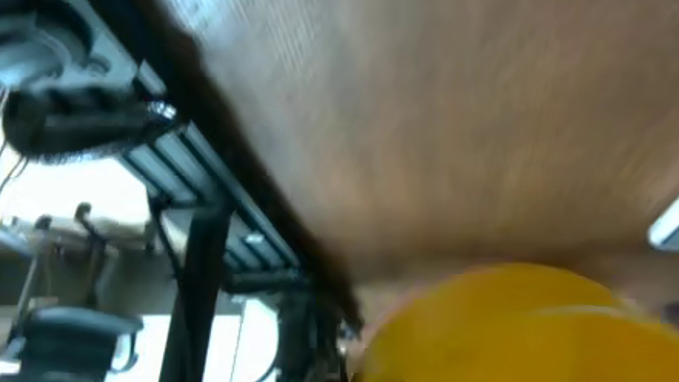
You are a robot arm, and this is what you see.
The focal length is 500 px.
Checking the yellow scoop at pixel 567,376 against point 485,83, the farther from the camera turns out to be point 485,83.
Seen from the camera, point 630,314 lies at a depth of 81 mm.
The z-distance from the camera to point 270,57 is 222 mm.
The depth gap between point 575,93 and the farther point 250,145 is 63 mm.
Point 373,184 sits 320 mm from the camera.
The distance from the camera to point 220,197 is 306 mm.
